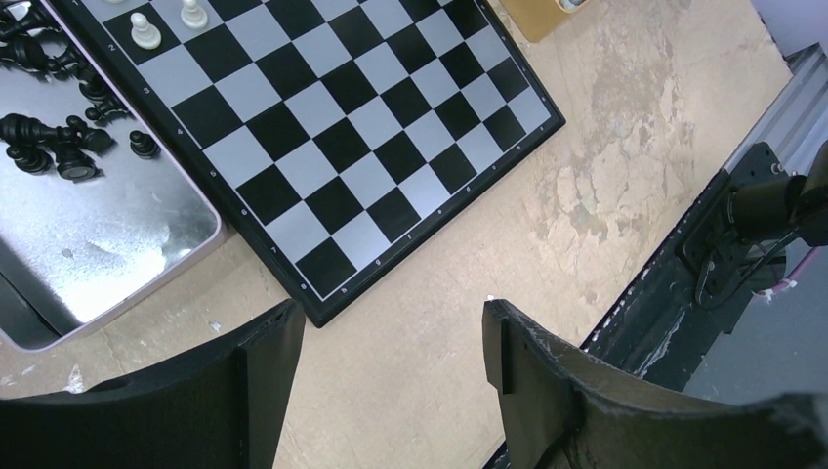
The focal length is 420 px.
- the board @ (343, 112) horizontal offset from tool tip: Left 4.9 cm.
- end effector to the white pawn @ (144, 31) axial: 19.1 cm.
- the white pawn @ (144, 31) left-right relation to gripper: Left.
